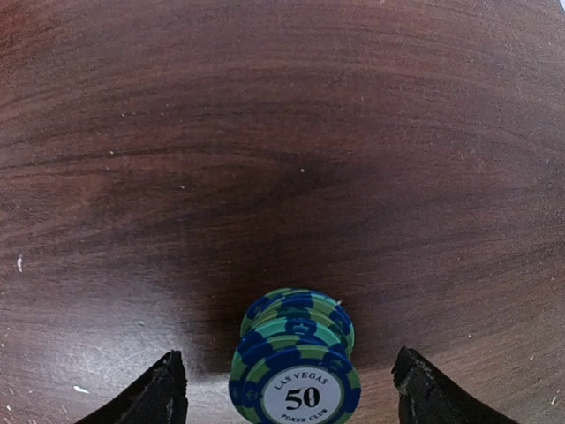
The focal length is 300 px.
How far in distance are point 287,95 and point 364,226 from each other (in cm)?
6.2

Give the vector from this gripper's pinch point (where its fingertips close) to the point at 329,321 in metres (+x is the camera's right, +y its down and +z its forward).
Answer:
(0.013, -0.017, 0.003)

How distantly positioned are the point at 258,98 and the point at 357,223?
65mm

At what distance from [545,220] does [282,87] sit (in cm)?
16.2

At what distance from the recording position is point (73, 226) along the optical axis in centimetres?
10.8

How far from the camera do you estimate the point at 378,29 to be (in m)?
0.121

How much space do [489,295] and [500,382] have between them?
0.062 meters

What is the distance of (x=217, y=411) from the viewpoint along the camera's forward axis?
0.111 meters

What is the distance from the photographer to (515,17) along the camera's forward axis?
0.132 m

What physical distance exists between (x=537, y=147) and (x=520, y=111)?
2.3 cm

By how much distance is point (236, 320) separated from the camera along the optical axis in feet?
0.371

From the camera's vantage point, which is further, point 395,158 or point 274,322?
point 395,158

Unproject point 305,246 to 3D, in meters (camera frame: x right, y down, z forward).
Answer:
(0.007, 0.014, 0.116)

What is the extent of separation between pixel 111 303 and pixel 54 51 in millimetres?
130

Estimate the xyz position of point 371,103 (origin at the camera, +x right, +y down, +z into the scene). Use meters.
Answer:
(0.036, -0.046, 0.120)

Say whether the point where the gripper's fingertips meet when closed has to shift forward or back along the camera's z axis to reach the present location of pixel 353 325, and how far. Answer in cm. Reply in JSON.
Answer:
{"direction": "forward", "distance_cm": 2.5}

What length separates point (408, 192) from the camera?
120 millimetres

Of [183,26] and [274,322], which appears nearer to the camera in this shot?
[274,322]

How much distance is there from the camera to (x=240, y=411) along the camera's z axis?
0.086 m

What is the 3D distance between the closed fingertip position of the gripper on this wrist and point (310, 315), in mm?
21

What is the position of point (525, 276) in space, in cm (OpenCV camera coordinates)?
(13.2, 3.6, 12.6)

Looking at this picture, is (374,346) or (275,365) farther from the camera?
(374,346)

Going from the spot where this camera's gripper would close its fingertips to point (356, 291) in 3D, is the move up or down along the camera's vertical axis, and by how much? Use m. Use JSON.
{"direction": "up", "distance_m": 0.021}

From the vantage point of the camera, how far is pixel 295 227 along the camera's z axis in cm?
11.6

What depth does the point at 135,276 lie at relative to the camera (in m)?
0.110
